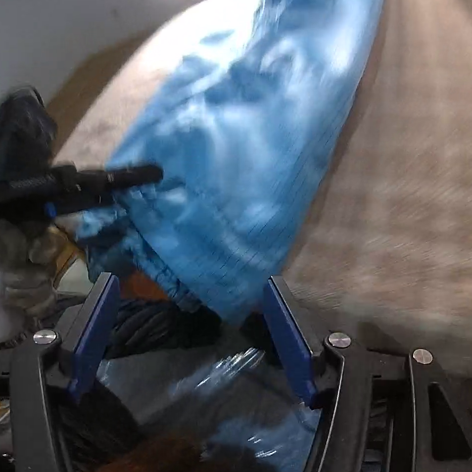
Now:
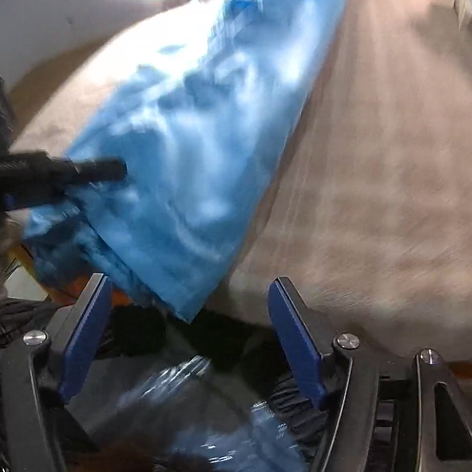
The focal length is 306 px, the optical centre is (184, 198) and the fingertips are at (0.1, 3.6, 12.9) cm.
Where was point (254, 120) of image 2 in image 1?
[302, 112]
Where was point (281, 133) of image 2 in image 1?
[332, 125]
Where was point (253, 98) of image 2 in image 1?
[301, 88]
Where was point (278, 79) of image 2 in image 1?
[326, 66]
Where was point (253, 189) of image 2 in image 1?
[303, 189]
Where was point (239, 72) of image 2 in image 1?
[286, 60]
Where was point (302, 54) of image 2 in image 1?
[349, 37]
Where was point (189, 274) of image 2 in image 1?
[236, 282]
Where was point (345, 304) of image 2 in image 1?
[394, 315]
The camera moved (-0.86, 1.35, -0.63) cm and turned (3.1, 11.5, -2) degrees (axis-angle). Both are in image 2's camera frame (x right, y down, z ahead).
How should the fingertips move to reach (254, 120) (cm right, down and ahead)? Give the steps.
In image 1: (302, 112)
Lens distortion: too large to triangulate
Depth ≈ 23.2 cm
Right of the camera ≈ 5.5 cm
Down from the camera ≈ -6.2 cm
From the fingertips = (right, down, depth) − fingertips = (5.5, -6.2, 23.2) − (0.1, 3.6, 12.9) = (5.4, -9.8, 10.3) cm
Is that point where the fingertips would close? no
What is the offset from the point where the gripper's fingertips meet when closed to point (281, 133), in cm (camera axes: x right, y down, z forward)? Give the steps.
In image 1: (332, 125)
Lens distortion: too large to triangulate
Depth ≈ 22.0 cm
Right of the camera ≈ 7.3 cm
Down from the camera ≈ -5.0 cm
From the fingertips = (right, down, depth) − fingertips = (7.3, -5.0, 22.0) − (0.1, 3.6, 12.9) = (7.2, -8.6, 9.1) cm
Is that point where the fingertips would close? no
